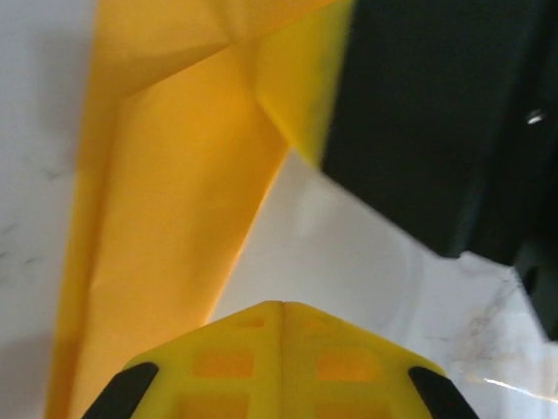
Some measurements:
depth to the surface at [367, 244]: 0.157 m
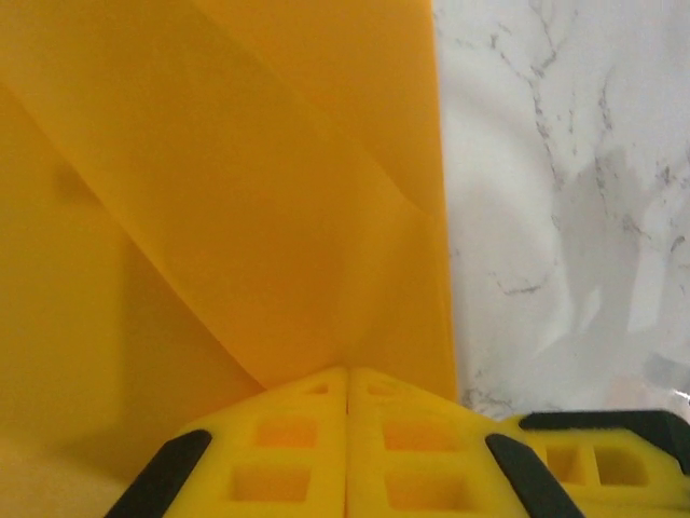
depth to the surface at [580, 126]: 0.127 m
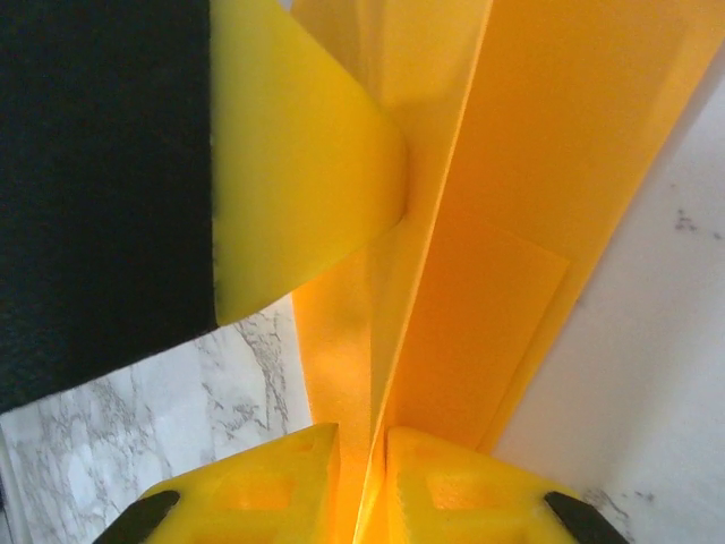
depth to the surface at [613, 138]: 0.070 m
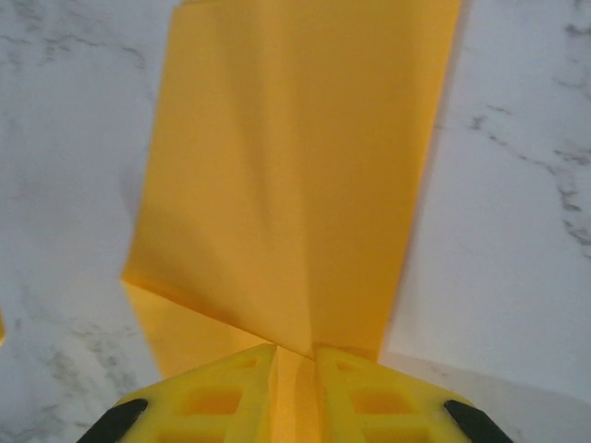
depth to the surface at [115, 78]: 0.146 m
